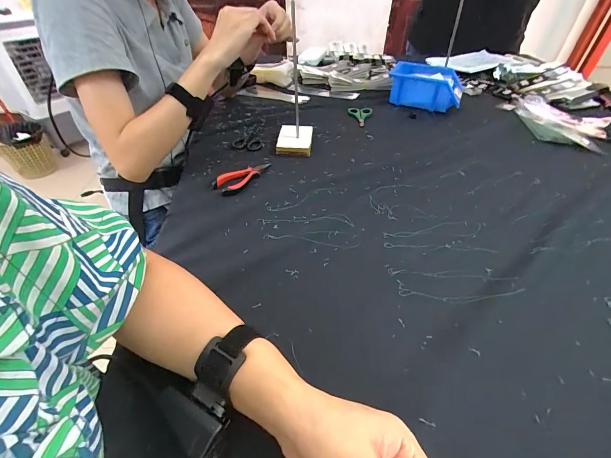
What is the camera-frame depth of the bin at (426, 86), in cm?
82.5
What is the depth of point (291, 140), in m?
0.63
